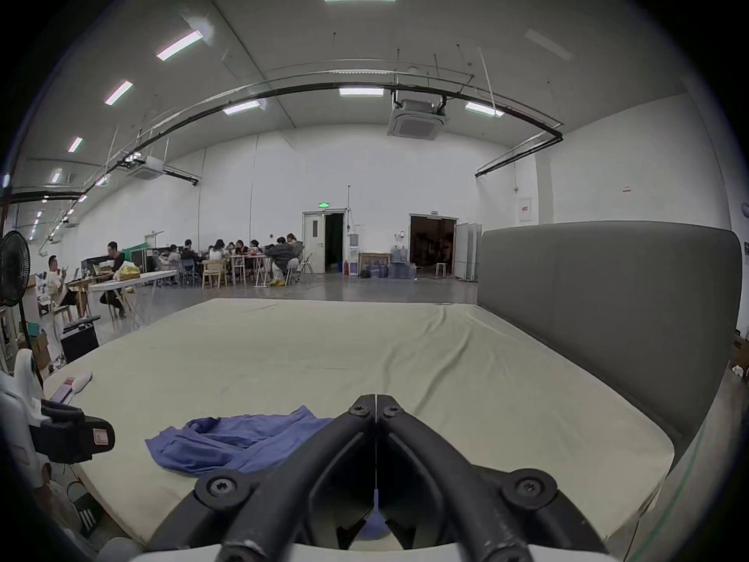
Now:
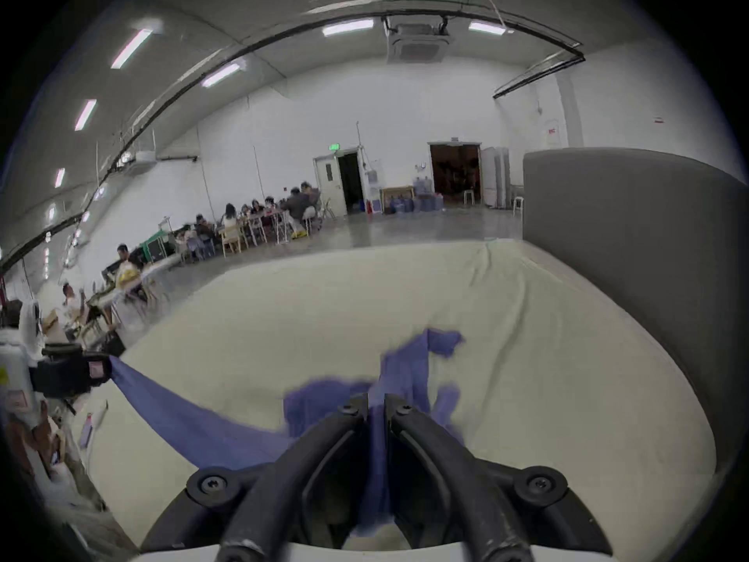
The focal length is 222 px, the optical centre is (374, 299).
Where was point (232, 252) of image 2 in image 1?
[210, 285]
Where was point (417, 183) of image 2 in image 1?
[394, 251]
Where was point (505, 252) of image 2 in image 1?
[458, 312]
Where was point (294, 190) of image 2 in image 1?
[280, 239]
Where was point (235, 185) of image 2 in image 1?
[225, 220]
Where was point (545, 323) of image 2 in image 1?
[479, 358]
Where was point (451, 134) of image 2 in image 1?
[432, 208]
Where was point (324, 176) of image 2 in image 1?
[310, 232]
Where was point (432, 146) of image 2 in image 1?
[413, 217]
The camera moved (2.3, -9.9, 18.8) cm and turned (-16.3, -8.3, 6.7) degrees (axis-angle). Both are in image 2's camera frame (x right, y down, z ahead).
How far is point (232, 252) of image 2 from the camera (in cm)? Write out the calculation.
In image 1: (210, 285)
Lens distortion: too large to triangulate
Depth ≈ 488.1 cm
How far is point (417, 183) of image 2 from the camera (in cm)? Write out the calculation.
In image 1: (394, 251)
Lens distortion: too large to triangulate
Depth ≈ 569.4 cm
